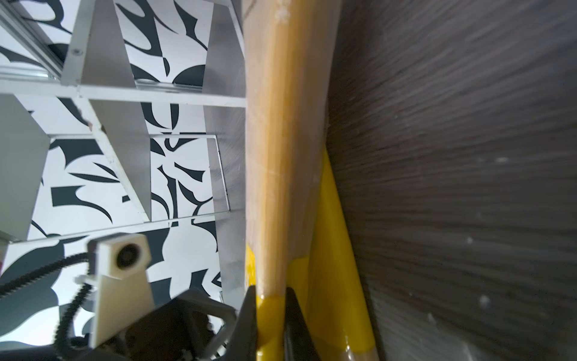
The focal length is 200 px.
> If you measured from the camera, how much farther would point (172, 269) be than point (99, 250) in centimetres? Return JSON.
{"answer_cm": 56.0}
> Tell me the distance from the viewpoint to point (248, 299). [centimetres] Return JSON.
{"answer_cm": 8.3}
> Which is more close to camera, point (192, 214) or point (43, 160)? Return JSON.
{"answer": "point (43, 160)"}
